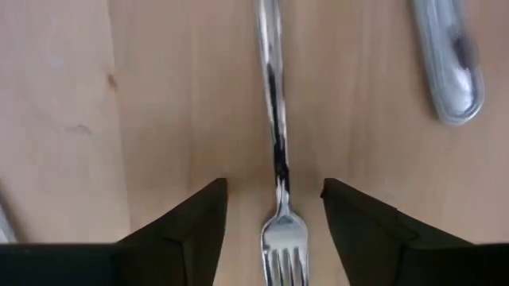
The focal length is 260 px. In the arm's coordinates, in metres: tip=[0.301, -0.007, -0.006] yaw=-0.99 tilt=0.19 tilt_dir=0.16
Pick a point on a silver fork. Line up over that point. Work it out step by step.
Silver fork: at (274, 119)
Spot straight below the gripper: (278, 187)
Offset right in the picture ~ -0.002 m
Offset up in the picture ~ 0.030 m
Picture right, in the arm's axes = (cos(yaw), sin(yaw)) = (cos(-0.99), sin(-0.99)) = (0.549, -0.836)
Picture up, in the arm's axes = (-sin(yaw), cos(yaw)) = (0.836, 0.549)
Move = offset right * picture right + offset up * picture up = -0.002 * (0.549, -0.836) + 0.030 * (0.836, 0.549) = (0.024, 0.018) m
New position = tip + move = (0.301, -0.007) + (0.024, 0.018) = (0.325, 0.011) m
Length of the move = sqrt(0.024**2 + 0.018**2) = 0.030 m
Lined up before moving (within 0.02 m)? 0.030 >= 0.02, so no
